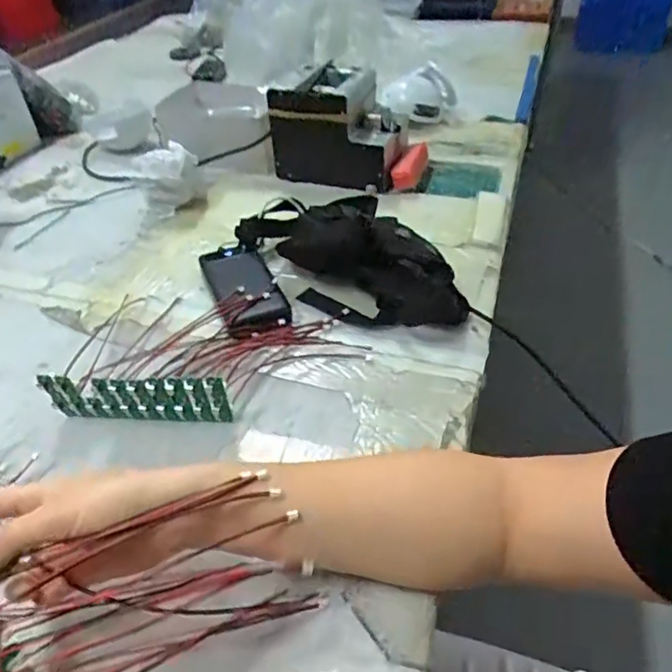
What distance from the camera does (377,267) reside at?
25.22 inches

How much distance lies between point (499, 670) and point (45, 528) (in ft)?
1.70

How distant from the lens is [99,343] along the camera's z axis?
607mm

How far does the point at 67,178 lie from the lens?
0.89 m

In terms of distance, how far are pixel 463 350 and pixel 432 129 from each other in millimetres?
609

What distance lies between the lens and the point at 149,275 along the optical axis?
2.285 feet

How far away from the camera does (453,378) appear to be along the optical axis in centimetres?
55.5

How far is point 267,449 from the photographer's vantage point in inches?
19.93

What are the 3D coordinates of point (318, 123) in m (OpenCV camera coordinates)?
(-0.023, -0.294, 0.774)

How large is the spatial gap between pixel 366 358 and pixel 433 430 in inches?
4.23

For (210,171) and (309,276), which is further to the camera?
(210,171)

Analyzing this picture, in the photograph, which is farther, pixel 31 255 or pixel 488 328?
pixel 31 255

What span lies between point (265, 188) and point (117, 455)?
0.52m

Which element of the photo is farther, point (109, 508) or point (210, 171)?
point (210, 171)

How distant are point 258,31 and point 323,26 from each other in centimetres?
18.3

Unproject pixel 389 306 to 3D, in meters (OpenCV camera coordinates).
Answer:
(0.060, -0.033, 0.633)

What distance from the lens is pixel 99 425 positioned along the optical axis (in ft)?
1.70

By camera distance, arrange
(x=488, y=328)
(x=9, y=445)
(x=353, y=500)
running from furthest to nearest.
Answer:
(x=488, y=328)
(x=9, y=445)
(x=353, y=500)

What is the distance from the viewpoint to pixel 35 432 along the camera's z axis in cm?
52.1

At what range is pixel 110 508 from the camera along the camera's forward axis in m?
0.34

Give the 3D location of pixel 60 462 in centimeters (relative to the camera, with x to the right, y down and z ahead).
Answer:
(-24.8, 11.4, 50.3)

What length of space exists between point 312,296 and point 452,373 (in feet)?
0.63

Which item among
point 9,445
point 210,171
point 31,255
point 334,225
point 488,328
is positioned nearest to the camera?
point 9,445
